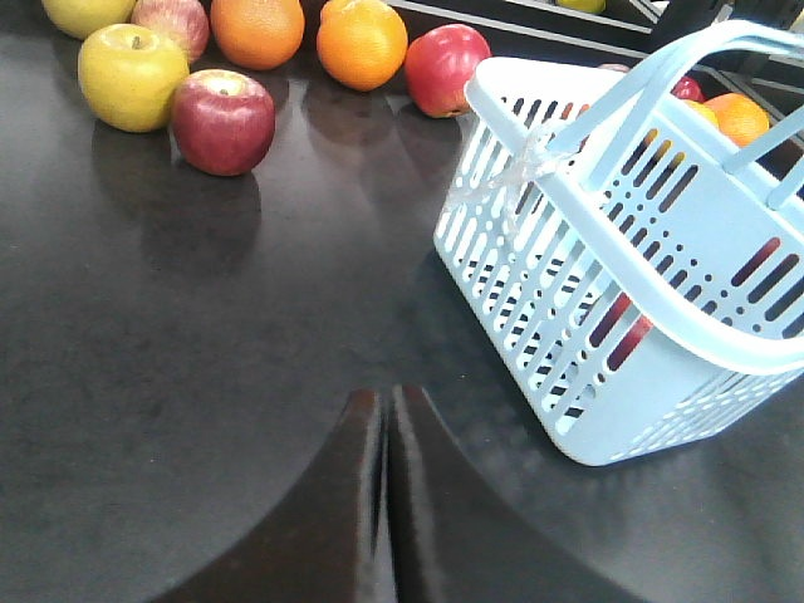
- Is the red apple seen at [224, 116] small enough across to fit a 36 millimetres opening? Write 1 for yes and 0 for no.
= 0
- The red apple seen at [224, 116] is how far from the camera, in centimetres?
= 46
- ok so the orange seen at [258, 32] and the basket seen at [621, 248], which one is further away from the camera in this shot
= orange
